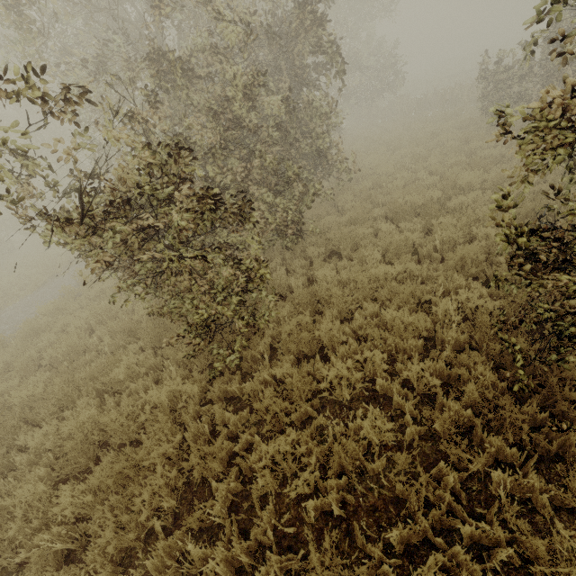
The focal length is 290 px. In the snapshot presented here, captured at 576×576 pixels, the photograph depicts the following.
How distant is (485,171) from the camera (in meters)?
9.09

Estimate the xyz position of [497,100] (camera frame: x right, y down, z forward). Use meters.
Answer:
(9.00, -8.07, 12.39)

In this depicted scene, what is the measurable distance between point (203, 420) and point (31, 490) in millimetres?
2224

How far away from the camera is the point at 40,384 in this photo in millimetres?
5816

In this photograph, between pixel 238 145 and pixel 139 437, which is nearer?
pixel 139 437

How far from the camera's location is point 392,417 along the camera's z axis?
3871 millimetres

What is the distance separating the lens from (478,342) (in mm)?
4180

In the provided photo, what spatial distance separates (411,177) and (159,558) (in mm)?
12097

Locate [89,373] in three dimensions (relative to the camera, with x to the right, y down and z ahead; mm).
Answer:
(-3841, 1664, 5574)

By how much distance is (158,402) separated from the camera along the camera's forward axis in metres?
4.64

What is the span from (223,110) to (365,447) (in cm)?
636

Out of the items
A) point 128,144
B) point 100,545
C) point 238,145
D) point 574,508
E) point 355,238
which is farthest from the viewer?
point 355,238

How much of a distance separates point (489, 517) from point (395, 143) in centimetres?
1579

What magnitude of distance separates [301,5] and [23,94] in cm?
665

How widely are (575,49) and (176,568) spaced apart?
8655 mm

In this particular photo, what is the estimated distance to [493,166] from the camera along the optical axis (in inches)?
363

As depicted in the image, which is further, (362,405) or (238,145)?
(238,145)

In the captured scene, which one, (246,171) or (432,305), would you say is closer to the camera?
(432,305)

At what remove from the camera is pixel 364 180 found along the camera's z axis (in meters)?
11.3

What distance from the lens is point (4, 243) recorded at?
16891 millimetres

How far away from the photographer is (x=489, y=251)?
5.91 m

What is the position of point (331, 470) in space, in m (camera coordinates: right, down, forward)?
(0.50, 2.07, 3.27)

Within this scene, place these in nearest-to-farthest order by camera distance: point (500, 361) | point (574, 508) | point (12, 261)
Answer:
point (574, 508) < point (500, 361) < point (12, 261)
